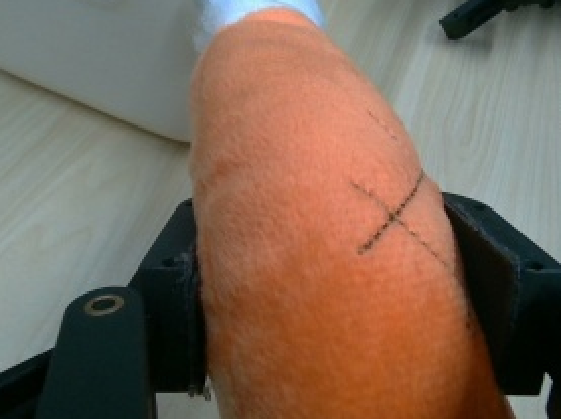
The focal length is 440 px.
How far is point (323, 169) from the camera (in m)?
0.071
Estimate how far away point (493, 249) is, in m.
0.071
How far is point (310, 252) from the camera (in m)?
0.066
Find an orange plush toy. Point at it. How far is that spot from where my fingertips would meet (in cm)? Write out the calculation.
Where the fingertips would meet: at (331, 223), depth ≈ 11.2 cm
Orange plush toy: at (349, 355), depth ≈ 6.1 cm
Forward = object depth − fingertip depth = 6.1 − 11.2 = -5.1 cm
Right of the fingertips ≈ -0.2 cm
Down from the fingertips ≈ 1.5 cm
Total distance = √(forward² + right² + down²) = √((-5.1)² + (-0.2)² + 1.5²) = 5.3 cm
